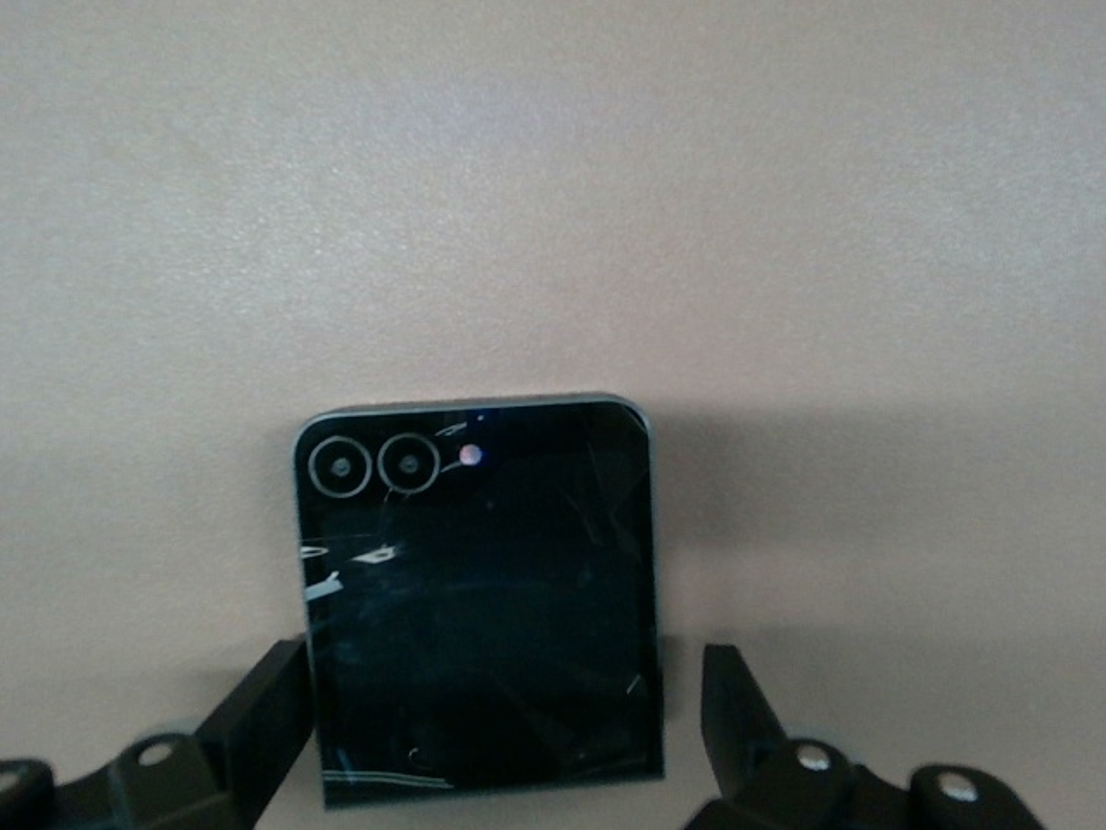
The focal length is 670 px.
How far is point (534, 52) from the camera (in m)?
0.139
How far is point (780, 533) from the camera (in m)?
0.152
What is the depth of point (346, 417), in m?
0.131
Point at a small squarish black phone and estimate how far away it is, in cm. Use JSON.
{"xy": [477, 535], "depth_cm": 13.5}
